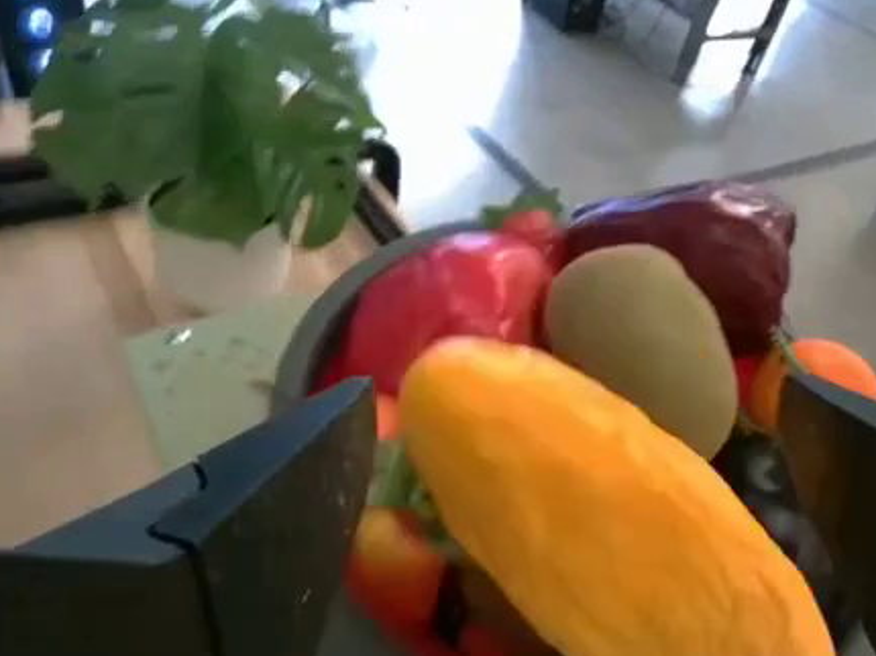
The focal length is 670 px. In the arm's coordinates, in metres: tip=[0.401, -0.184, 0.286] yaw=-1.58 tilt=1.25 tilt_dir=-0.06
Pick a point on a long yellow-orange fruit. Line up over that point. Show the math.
Long yellow-orange fruit: pixel (595, 516)
Going straight down, the gripper lands at: (566, 495)
Gap right in the image: about 0.006 m
Gap up in the image: about -0.004 m
Image right, in the arm's axes = (cos(yaw), sin(yaw)) = (cos(-1.58), sin(-1.58)) = (-0.009, -1.000)
Image up, in the arm's axes = (-sin(yaw), cos(yaw)) = (1.000, -0.009)
Move = gap right * image right + gap up * image up = 0.006 * (-0.009, -1.000) + (-0.004) * (1.000, -0.009) = (-0.004, -0.006) m
Target = tip + move = (0.401, -0.184) + (-0.004, -0.006) = (0.397, -0.190) m
Length of the move = sqrt((-0.004)^2 + (-0.006)^2) = 0.007 m
Lined up to begin with (within 0.02 m)? 0.007 < 0.02, so yes
